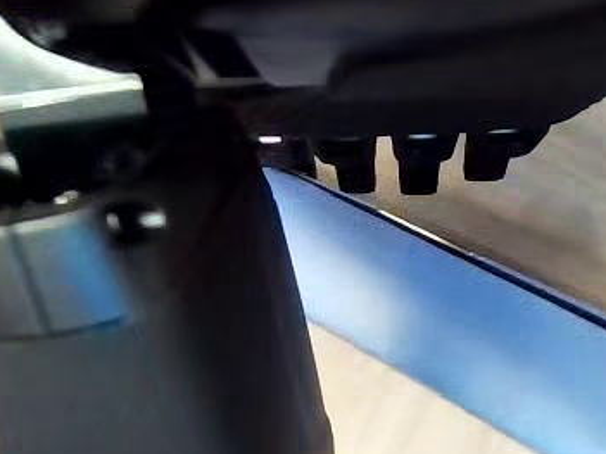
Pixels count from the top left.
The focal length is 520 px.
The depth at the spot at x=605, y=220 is two hundred thirty-seven millimetres.
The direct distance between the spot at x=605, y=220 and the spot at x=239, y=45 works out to two hundred thirty-five millimetres.
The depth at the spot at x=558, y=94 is sixty-nine millimetres.
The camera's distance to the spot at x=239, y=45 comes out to fifty-eight millimetres.
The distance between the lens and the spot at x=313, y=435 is seventy-seven millimetres.
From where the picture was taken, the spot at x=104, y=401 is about fifty-four millimetres away.
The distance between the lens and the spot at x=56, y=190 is fifty-eight millimetres.
